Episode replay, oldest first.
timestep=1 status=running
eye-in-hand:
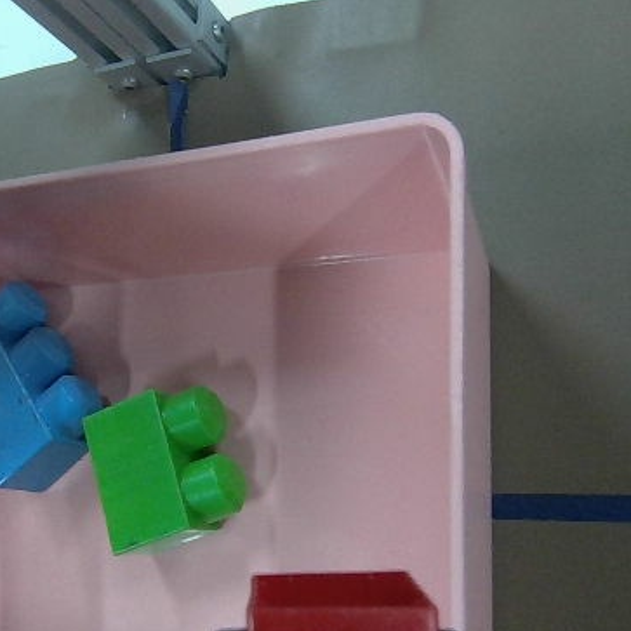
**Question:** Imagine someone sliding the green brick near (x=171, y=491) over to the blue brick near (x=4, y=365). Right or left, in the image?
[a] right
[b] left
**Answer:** [b]

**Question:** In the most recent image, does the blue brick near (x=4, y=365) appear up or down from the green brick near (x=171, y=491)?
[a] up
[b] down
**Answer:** [a]

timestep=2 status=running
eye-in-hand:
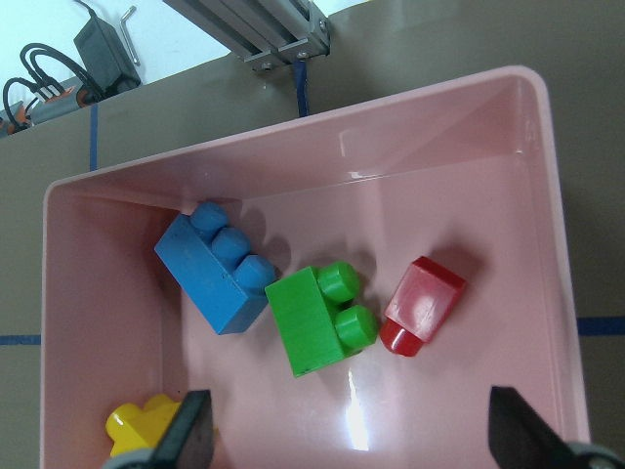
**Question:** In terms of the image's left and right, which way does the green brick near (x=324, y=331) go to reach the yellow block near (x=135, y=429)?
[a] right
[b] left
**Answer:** [b]

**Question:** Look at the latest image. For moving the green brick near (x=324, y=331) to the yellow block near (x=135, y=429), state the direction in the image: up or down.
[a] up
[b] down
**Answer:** [b]

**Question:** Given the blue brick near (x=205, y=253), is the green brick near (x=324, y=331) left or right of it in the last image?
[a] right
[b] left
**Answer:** [a]

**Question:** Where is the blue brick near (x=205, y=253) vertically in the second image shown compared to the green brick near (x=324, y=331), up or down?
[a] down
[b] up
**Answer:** [b]

